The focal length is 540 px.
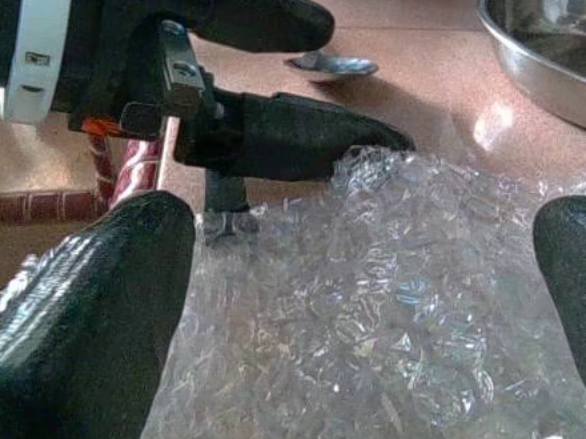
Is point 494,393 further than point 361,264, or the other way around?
point 361,264

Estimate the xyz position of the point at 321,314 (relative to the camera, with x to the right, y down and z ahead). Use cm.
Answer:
(0.6, 2.1, 11.9)

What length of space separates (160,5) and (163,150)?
67 millimetres

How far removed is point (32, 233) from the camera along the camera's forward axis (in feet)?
1.192

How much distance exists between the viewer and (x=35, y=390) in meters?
0.057

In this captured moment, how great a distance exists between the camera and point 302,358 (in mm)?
111

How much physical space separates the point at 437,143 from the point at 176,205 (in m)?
0.147

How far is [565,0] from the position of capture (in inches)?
11.26

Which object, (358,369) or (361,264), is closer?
(358,369)

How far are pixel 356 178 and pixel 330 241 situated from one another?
0.028m

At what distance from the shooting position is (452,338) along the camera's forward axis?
105mm

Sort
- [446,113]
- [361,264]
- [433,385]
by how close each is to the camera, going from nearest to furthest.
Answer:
[433,385] < [361,264] < [446,113]

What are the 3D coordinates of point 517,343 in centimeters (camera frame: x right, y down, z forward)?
(4.4, 2.4, 10.1)

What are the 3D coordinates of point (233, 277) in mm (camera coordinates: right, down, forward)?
(-15, 14, 137)

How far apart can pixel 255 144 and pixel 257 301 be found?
4.7 cm

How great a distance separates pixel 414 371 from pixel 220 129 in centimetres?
8.2

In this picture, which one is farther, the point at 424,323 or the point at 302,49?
the point at 302,49

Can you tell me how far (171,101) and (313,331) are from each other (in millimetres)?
67

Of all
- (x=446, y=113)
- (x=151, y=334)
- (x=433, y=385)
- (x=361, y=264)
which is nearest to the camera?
(x=151, y=334)

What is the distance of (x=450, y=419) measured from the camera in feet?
0.310

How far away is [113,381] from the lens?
68mm

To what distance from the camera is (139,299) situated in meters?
0.075

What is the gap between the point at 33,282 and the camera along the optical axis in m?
0.068
